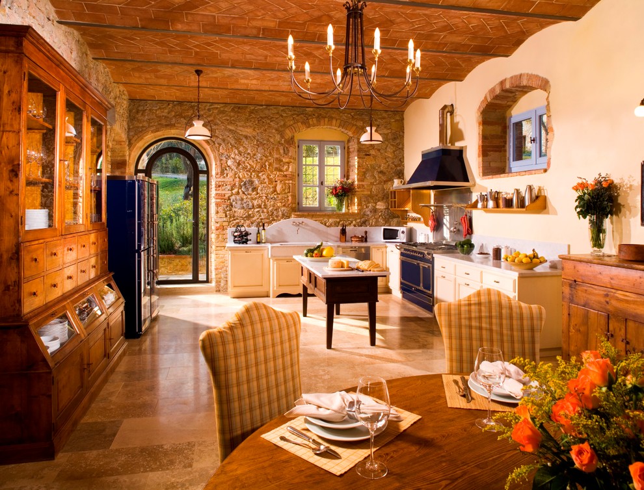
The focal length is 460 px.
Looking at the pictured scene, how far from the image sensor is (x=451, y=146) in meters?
7.04

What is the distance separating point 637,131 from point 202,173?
280 inches

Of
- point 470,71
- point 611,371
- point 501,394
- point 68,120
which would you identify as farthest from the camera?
point 470,71

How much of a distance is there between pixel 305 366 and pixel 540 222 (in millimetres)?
3167

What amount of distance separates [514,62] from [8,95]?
17.7 feet

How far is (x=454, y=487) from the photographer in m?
1.19

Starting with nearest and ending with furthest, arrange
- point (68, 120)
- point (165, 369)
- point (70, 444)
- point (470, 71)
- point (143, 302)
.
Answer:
point (70, 444), point (68, 120), point (165, 369), point (143, 302), point (470, 71)

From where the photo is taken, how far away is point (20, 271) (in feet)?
9.14

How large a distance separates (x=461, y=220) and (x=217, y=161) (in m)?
4.43

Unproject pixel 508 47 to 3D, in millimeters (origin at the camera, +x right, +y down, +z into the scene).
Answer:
(2287, -2430, 5688)

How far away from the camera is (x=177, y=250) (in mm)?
9070

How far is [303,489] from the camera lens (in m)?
1.18

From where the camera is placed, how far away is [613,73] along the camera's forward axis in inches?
170

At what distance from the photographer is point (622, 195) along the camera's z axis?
4250 millimetres

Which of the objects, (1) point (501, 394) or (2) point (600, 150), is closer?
(1) point (501, 394)

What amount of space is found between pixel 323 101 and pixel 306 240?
2585 mm

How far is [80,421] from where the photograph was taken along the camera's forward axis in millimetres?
3320

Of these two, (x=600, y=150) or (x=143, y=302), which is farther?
(x=143, y=302)

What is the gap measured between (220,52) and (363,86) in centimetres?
260

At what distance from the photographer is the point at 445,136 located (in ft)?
23.9

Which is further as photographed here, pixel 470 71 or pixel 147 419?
pixel 470 71

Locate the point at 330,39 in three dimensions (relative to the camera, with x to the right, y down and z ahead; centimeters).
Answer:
(5, -121, 272)

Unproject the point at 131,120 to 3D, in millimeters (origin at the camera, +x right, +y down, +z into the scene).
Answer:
(-3382, -2206, 8211)
